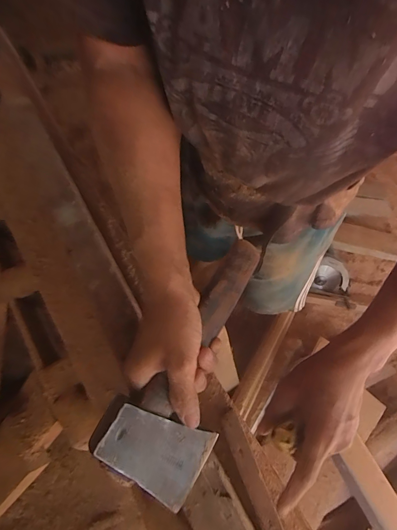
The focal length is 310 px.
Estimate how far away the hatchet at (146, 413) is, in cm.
32.7
